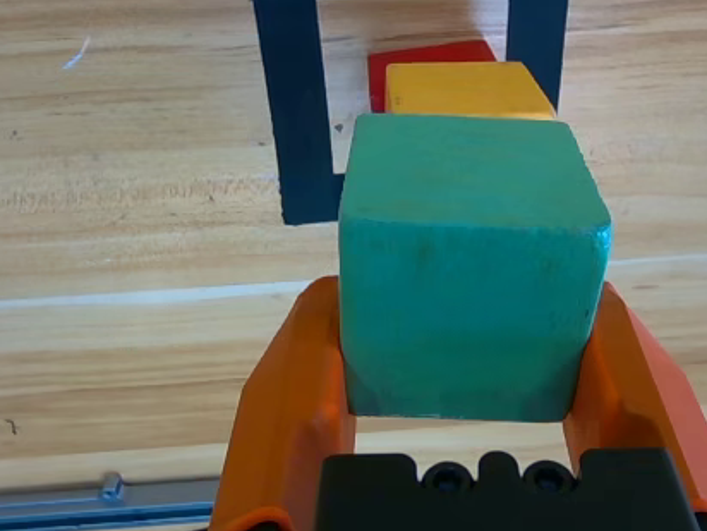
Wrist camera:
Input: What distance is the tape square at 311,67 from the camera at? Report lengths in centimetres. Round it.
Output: 23
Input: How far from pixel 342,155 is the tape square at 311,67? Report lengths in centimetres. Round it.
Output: 3
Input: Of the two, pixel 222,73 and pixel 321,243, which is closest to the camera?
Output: pixel 222,73
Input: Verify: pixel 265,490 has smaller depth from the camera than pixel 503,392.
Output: yes
